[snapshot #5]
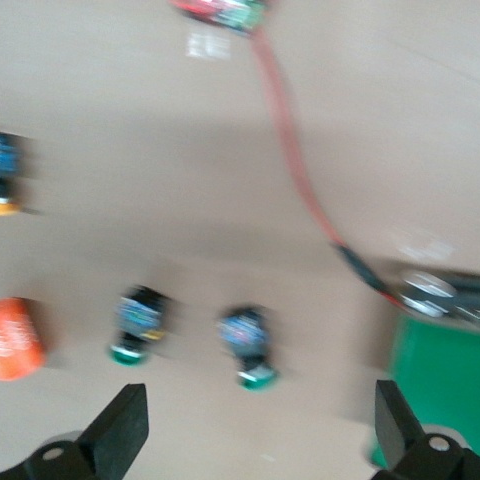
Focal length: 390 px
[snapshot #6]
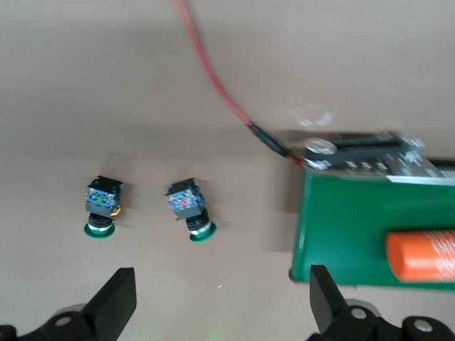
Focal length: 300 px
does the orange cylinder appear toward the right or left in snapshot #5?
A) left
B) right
A
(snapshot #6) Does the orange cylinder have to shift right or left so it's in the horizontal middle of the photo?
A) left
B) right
A
